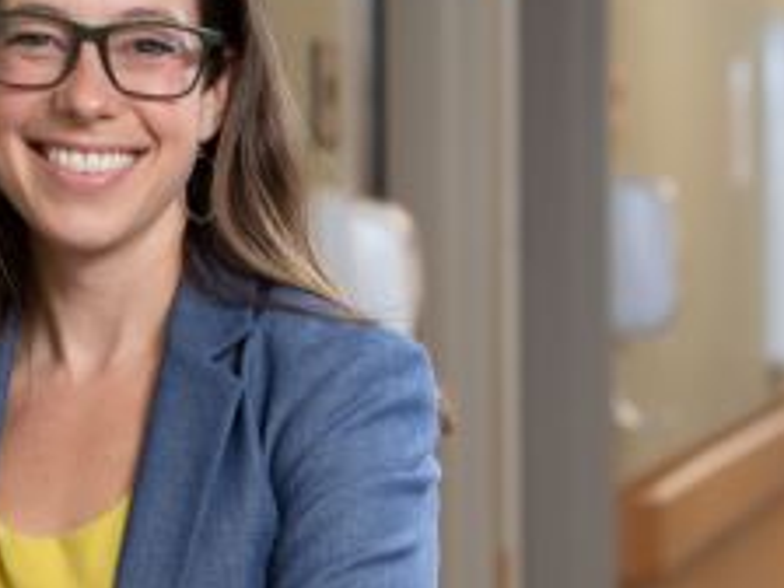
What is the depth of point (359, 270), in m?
3.967
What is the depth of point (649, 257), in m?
5.852
